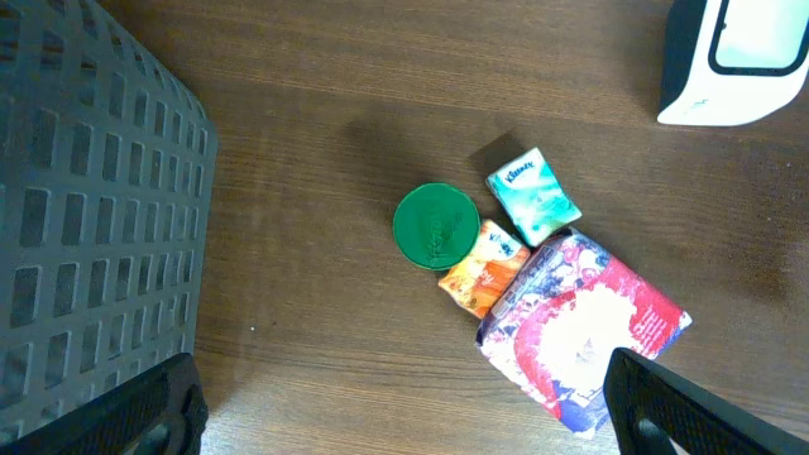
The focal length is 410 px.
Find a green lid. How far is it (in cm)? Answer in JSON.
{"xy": [436, 220], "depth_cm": 31.0}
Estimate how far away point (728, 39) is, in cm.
31.6
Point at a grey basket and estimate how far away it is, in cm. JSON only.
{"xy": [108, 137], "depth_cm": 23.9}
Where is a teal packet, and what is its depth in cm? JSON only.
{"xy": [523, 183], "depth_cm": 36.1}
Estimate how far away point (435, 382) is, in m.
0.389
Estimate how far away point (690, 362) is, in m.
0.382
